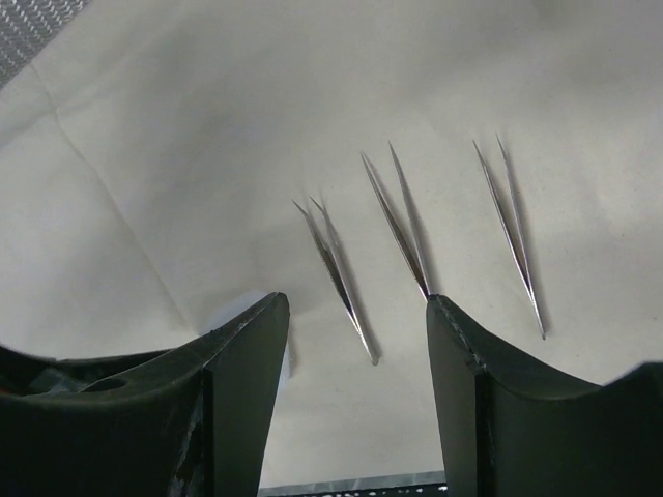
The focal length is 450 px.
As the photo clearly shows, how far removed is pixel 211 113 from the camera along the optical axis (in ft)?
0.907

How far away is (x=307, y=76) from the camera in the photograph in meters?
0.246

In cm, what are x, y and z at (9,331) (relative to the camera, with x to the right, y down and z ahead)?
(-29.5, 7.7, 44.1)

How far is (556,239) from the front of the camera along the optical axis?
0.226 m

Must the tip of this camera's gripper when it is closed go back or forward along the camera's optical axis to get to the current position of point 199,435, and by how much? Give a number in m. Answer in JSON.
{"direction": "back", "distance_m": 0.072}

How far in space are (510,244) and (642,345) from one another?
0.301 ft

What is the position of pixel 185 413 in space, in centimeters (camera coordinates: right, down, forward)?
(-2.3, 2.6, 7.2)

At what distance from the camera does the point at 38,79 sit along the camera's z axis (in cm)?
31.6

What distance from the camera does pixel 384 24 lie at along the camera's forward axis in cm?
22.1

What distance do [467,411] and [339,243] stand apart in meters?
0.199

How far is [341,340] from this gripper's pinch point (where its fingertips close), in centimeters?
16.1

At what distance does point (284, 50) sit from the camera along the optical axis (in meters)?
0.245

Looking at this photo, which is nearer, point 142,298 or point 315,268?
point 315,268

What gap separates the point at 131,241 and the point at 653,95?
33.4 cm

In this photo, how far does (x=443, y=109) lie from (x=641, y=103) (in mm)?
91

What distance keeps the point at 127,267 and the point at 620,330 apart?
0.334m

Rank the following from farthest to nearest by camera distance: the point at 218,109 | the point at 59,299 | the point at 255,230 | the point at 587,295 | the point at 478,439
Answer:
the point at 59,299, the point at 255,230, the point at 218,109, the point at 587,295, the point at 478,439

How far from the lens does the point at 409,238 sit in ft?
0.848

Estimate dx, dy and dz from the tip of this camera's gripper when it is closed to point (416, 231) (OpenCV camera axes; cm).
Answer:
(4.0, -2.8, 10.6)

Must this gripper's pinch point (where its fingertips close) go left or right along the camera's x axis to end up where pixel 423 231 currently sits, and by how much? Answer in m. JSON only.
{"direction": "right", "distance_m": 0.044}

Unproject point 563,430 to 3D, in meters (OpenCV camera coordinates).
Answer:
(0.024, 0.019, 0.044)

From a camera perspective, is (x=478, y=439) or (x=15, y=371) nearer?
(x=478, y=439)

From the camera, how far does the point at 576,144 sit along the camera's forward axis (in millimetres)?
207

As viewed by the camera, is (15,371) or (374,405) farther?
(374,405)

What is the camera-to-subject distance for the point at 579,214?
0.218 metres

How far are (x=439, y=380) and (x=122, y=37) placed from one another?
277 millimetres

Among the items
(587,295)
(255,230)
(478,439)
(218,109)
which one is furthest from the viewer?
(255,230)
